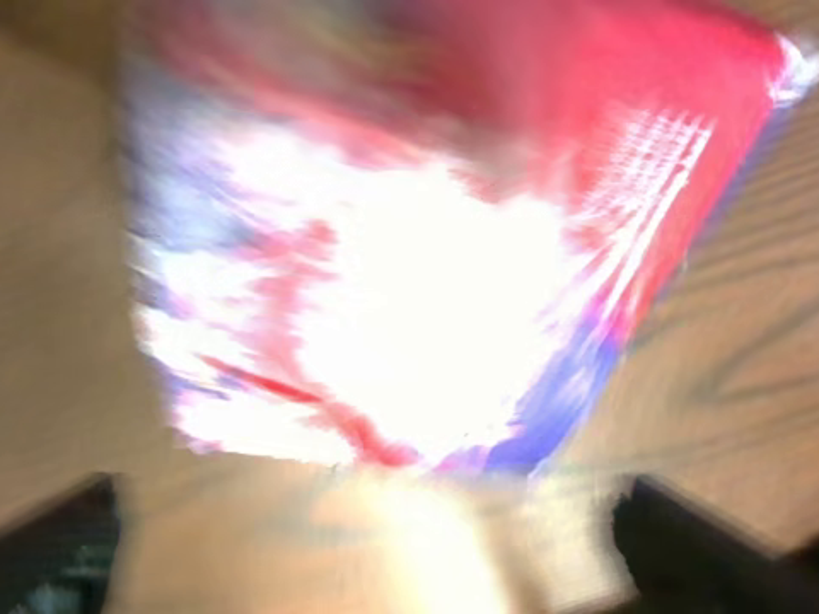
fingertips to the crinkled red packet seen at (x=434, y=169) (cm)	6.4
